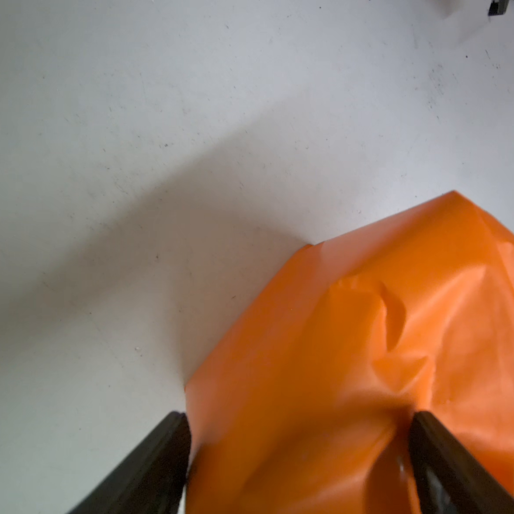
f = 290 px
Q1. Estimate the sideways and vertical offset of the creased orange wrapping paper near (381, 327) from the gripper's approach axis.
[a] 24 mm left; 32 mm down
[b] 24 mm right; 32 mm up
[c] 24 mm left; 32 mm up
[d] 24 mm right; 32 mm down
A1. b

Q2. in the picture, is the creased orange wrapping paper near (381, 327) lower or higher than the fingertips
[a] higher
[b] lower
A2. a

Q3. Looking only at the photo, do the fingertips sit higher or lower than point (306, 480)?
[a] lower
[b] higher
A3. b

